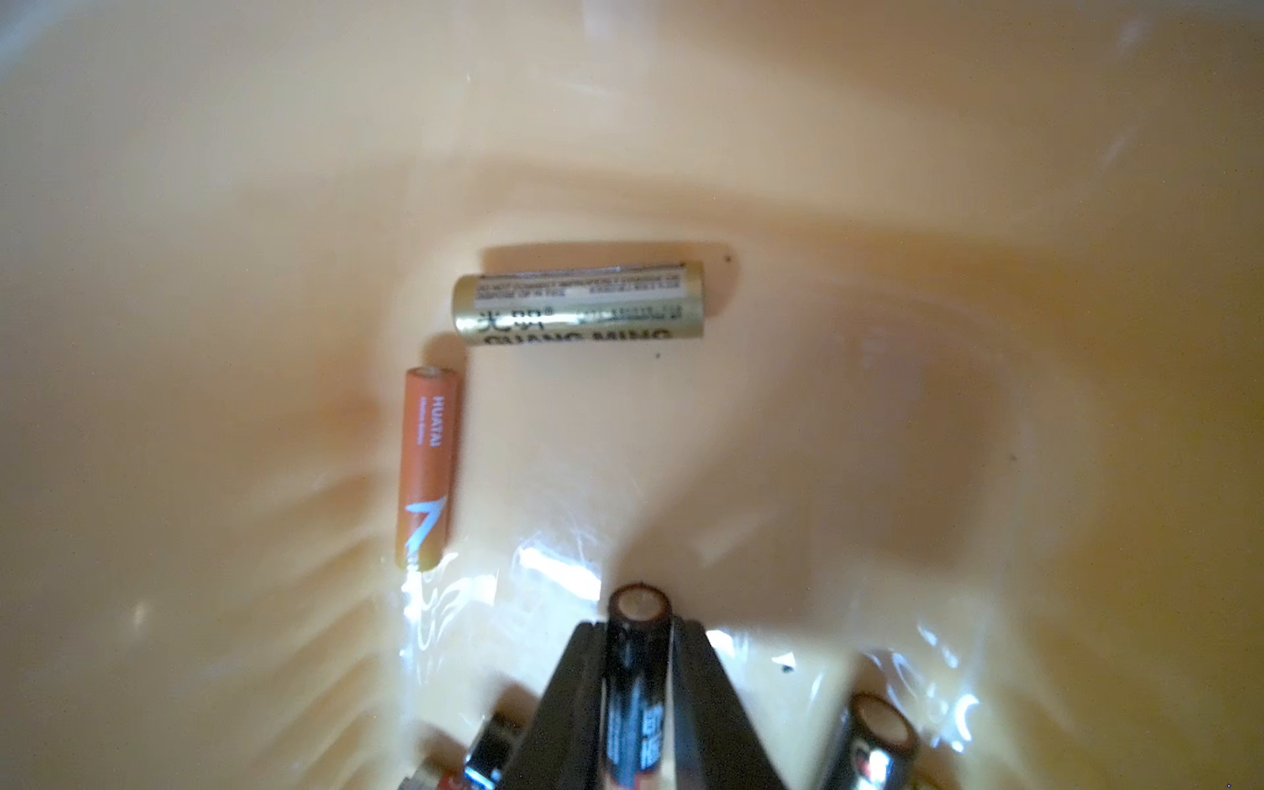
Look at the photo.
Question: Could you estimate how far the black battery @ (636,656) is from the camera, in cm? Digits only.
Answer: 8.3

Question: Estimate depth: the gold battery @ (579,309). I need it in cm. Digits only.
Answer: 7.9

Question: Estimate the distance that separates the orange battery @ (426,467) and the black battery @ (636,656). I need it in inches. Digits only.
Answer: 2.2

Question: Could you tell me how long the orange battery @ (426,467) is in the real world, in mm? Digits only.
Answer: 45

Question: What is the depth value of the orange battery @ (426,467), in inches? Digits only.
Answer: 3.7

